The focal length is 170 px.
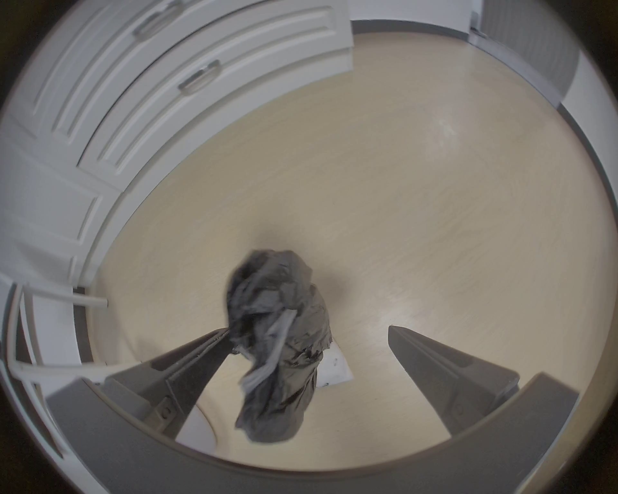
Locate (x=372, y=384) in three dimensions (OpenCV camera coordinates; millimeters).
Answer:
(82, 177, 171)

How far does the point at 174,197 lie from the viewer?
13.89 inches

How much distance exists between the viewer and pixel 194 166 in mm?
364

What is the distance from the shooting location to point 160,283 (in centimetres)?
29.4

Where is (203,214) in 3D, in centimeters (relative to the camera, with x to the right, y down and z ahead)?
(-21.6, -6.7, 30.5)

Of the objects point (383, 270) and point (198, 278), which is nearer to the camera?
point (383, 270)

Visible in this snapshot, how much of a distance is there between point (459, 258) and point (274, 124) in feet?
1.452

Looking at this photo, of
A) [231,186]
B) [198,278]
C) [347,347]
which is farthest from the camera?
[231,186]

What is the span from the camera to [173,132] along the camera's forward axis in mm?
304

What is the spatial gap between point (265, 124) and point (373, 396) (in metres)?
0.550

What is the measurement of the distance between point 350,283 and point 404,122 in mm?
335

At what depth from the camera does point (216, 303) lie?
0.248 m

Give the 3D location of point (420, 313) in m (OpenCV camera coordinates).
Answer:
(0.143, 0.085, 0.181)

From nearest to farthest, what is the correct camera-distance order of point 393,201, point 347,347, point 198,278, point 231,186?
point 347,347 < point 393,201 < point 198,278 < point 231,186

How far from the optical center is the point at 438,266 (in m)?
0.190

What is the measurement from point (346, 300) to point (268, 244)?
0.140m

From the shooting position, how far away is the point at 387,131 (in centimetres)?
26.1

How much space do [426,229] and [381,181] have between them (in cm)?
9.9

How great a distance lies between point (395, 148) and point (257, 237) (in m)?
0.281

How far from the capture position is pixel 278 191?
27.4 centimetres

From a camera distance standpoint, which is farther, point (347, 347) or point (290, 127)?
point (290, 127)

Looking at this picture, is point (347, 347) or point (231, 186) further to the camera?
point (231, 186)

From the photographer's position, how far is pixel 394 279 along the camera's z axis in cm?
20.0
